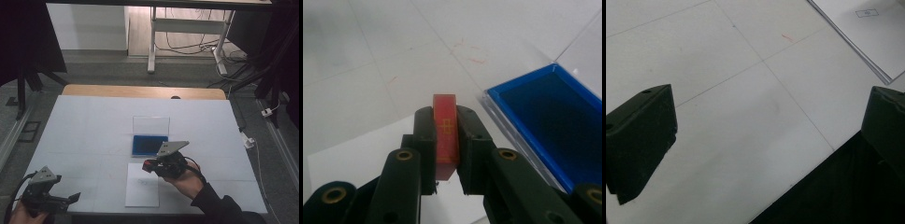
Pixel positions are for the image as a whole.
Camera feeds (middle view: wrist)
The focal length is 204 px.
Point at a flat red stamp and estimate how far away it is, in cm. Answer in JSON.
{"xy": [445, 136], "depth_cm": 9.1}
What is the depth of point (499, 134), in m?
0.187
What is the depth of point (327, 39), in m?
0.288
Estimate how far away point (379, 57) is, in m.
0.259
